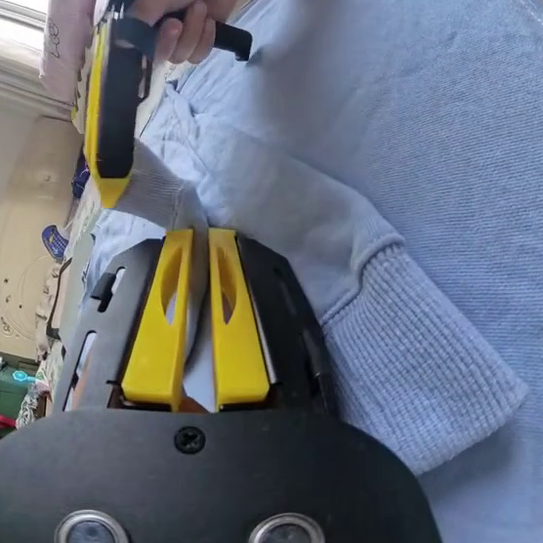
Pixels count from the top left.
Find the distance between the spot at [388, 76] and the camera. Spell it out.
eleven centimetres
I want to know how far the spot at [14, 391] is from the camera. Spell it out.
one hundred twelve centimetres
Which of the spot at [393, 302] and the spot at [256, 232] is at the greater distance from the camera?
the spot at [256, 232]
